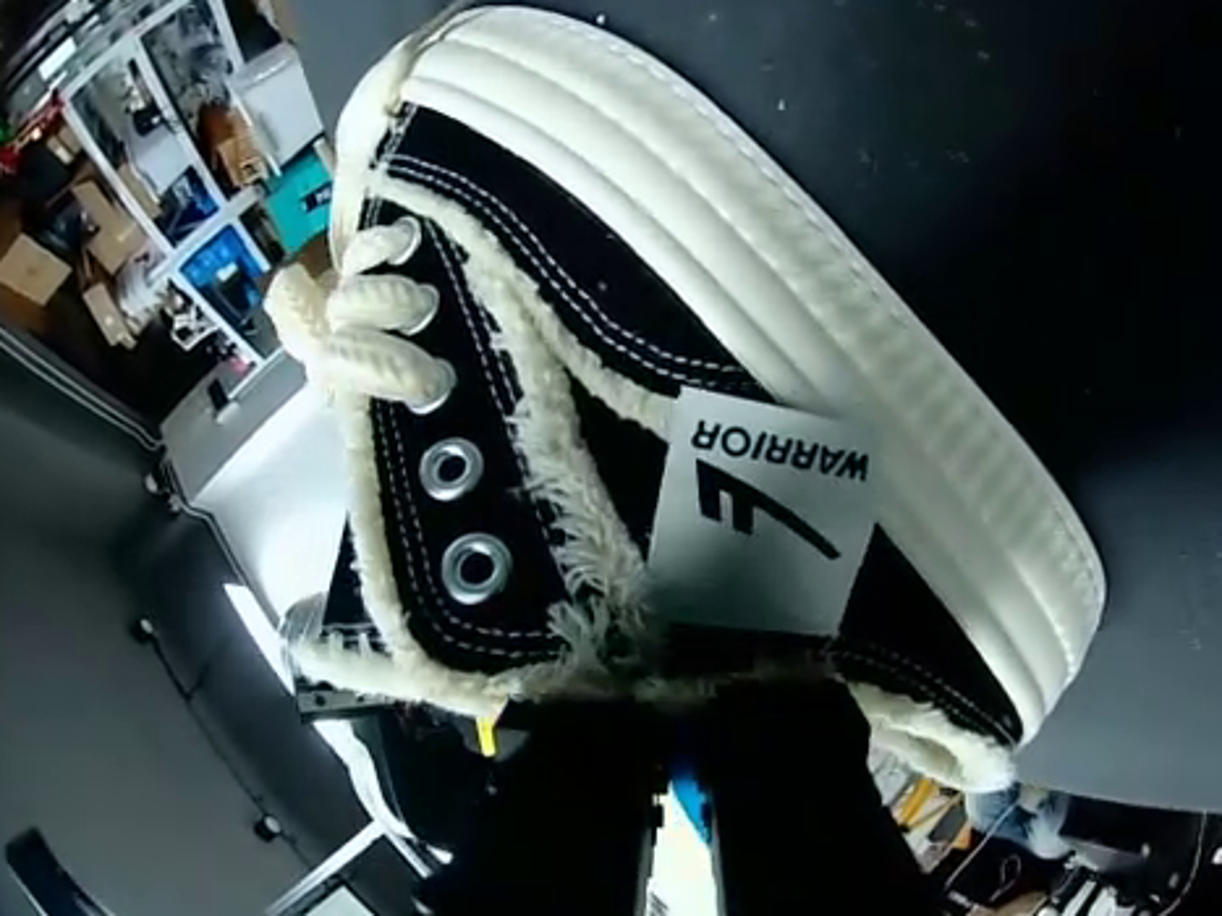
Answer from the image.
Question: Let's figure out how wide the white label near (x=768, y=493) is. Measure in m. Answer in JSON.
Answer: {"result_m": 0.032}

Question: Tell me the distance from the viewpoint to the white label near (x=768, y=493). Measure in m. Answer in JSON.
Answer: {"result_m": 0.080}

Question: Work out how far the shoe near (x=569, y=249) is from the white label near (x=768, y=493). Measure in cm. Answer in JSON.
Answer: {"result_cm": 5.4}

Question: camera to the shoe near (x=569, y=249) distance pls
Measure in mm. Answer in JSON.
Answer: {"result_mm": 92}

